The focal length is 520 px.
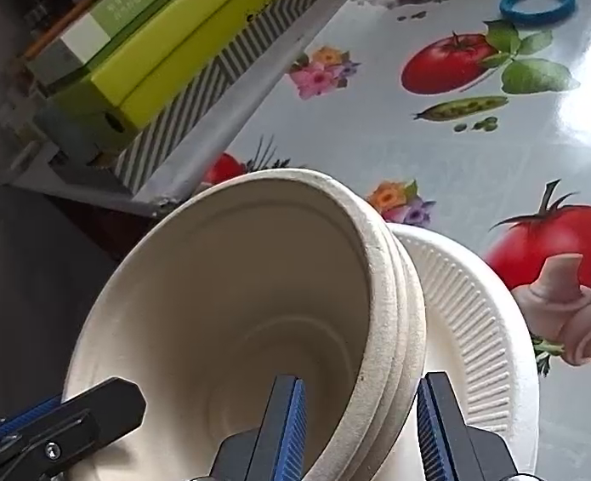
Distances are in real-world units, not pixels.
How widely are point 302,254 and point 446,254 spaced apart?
57 mm

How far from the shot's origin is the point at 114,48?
0.459 meters

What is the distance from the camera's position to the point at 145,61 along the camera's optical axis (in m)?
0.444

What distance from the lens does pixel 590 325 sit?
0.162m

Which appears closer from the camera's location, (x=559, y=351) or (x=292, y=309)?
(x=559, y=351)

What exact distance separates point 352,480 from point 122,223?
0.973 meters

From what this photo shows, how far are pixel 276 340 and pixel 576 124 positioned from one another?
0.174 meters

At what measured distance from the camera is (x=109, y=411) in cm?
15.4

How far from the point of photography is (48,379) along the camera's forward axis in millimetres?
1056

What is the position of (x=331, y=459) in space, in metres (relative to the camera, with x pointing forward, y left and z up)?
(0.111, -0.007, -0.049)

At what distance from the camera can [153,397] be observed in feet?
0.618

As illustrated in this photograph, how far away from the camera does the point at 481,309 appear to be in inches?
6.80

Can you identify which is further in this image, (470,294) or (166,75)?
(166,75)

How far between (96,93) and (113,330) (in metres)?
0.314

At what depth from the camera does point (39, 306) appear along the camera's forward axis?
1.030 metres

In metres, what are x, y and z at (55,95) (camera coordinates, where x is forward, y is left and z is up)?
(0.514, 0.264, 0.156)

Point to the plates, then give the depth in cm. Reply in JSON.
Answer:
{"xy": [484, 348], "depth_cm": 16.6}

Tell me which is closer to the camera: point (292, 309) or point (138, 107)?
point (292, 309)
